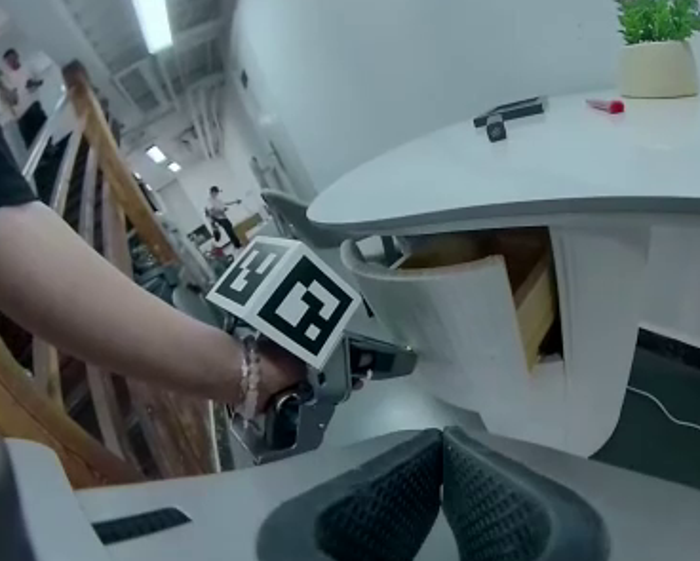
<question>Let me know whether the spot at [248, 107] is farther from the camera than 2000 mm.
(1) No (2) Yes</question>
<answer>(2) Yes</answer>
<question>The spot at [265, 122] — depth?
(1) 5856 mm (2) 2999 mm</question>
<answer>(2) 2999 mm</answer>
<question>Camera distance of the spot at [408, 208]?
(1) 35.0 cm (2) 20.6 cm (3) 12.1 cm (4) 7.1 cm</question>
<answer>(2) 20.6 cm</answer>
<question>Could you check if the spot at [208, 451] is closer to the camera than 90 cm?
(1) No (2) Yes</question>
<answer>(1) No</answer>
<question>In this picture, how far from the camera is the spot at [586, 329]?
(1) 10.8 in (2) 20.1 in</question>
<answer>(1) 10.8 in</answer>
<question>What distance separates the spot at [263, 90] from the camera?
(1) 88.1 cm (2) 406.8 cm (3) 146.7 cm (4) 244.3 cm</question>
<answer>(4) 244.3 cm</answer>
